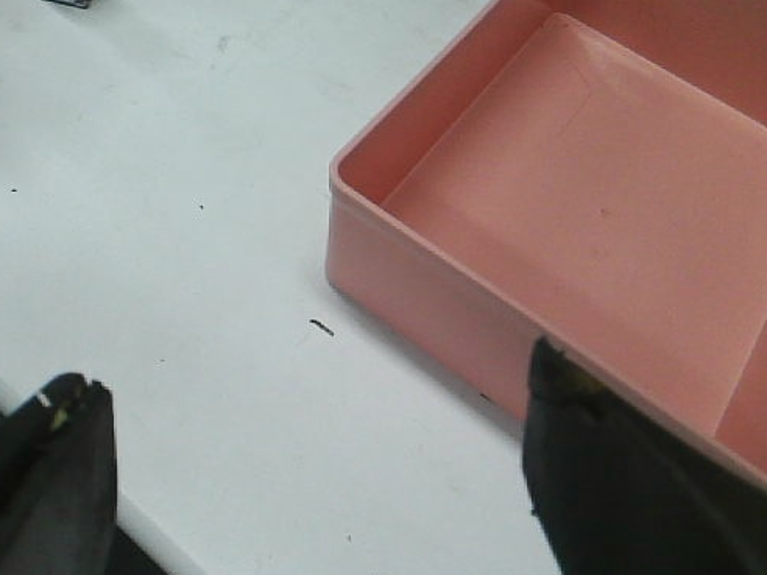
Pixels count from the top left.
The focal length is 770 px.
The pink bin at (582, 181) lies to the gripper's right.
The remaining forward travel before the fingers are even with the pink bin at (582, 181) is 37 centimeters.
